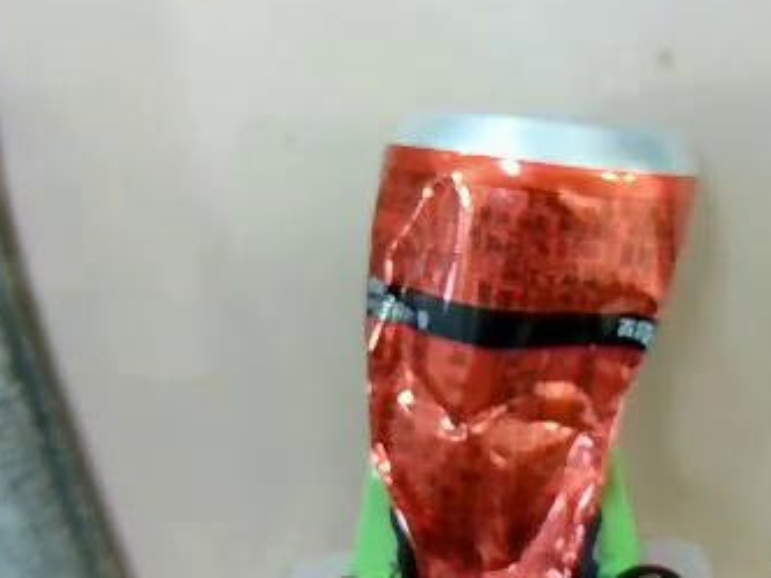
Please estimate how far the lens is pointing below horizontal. 68°.
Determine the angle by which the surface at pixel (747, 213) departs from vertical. 90°.
